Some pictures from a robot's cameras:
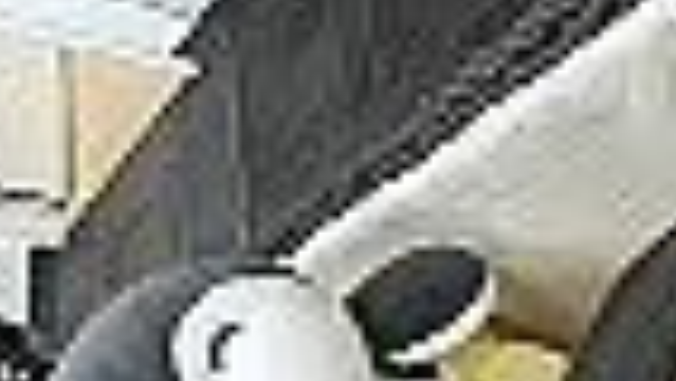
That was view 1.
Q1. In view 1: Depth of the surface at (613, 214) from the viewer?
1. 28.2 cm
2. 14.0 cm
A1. 1. 28.2 cm

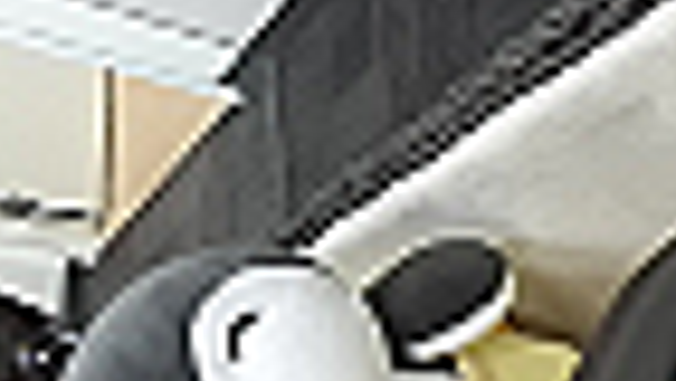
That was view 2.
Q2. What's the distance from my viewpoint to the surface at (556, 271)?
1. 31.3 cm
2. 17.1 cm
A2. 1. 31.3 cm

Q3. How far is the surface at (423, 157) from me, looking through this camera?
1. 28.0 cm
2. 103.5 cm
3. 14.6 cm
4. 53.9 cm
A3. 1. 28.0 cm

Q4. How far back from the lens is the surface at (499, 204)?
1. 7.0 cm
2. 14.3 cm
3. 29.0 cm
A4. 3. 29.0 cm

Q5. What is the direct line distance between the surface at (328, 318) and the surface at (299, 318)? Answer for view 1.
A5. 0.9 cm

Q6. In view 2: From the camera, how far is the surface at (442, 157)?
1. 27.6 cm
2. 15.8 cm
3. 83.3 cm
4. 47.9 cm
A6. 1. 27.6 cm

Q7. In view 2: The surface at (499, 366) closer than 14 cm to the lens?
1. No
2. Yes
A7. 1. No

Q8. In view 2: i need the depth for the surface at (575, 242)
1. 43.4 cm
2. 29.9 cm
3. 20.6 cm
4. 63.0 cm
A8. 2. 29.9 cm

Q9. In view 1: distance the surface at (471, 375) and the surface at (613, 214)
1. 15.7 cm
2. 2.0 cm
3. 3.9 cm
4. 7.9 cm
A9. 4. 7.9 cm

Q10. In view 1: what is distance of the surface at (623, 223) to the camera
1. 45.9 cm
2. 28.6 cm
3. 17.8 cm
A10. 2. 28.6 cm

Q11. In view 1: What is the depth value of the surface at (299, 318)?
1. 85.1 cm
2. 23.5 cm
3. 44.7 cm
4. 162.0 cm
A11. 2. 23.5 cm

